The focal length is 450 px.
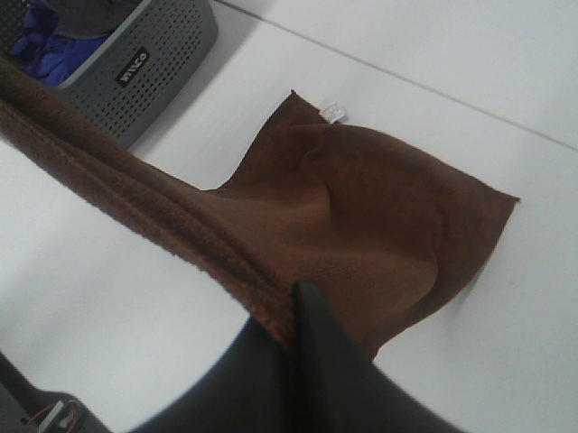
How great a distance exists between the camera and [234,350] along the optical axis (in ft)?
0.277

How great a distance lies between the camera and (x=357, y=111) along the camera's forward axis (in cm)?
58.1

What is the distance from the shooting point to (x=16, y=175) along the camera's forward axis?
0.634m

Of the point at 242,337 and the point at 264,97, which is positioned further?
the point at 264,97

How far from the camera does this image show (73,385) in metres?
0.525

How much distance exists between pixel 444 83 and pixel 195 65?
0.333 m

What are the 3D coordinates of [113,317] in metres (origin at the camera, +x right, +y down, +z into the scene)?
(-0.210, 0.138, 0.543)

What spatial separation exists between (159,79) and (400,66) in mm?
313

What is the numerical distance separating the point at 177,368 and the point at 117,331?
3.46 inches

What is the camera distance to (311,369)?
0.261 feet

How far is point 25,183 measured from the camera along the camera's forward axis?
2.056ft

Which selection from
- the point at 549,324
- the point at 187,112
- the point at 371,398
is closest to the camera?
the point at 371,398

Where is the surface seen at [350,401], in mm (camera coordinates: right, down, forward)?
(9, 30, 68)

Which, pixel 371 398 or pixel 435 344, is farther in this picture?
pixel 435 344

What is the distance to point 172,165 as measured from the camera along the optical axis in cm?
60.3

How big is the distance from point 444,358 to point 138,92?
0.468 meters

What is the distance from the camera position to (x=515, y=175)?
20.37 inches
